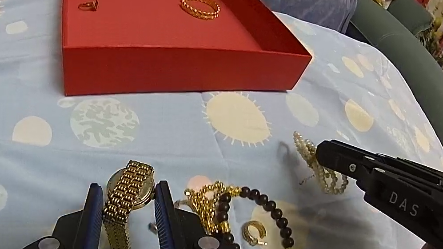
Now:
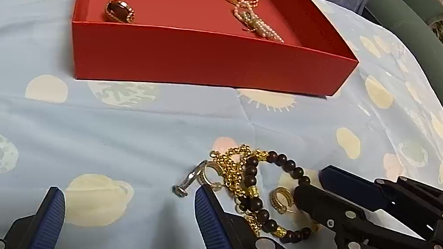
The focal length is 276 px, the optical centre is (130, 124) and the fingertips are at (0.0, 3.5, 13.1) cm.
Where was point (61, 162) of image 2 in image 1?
[47, 203]
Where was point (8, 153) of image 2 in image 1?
out of view
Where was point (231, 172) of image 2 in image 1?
[205, 209]
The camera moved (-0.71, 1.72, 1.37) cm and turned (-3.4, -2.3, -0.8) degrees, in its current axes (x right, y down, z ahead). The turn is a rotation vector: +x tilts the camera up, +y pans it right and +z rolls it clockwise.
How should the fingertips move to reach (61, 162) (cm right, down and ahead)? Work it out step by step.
Same point in image 1: (47, 203)
Lens distortion: too large to triangulate
Estimated depth ≈ 15.2 cm
Right of the camera = (x − centre x) × depth ÷ focal length = (61 − 130) × 15.2 ÷ 276 = -3.8 cm
Down from the camera = (y − centre y) × depth ÷ focal length = (162 − 124) × 15.2 ÷ 276 = 2.1 cm
From the fingertips = (right, down, depth) − fingertips = (-3.8, 2.1, 15.2) − (0.0, 3.5, 13.1) = (-3.8, -1.4, 2.1) cm
Between the fingers? no
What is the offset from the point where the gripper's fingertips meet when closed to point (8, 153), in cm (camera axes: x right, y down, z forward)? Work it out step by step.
Same point in image 1: out of view, so can't triangulate
Estimated depth ≈ 15.0 cm
Right of the camera ≈ -7.2 cm
Down from the camera ≈ 1.7 cm
From the fingertips = (right, down, depth) − fingertips = (-7.2, 1.7, 15.0) − (0.0, 3.5, 13.1) = (-7.2, -1.8, 1.9) cm
Between the fingers? no
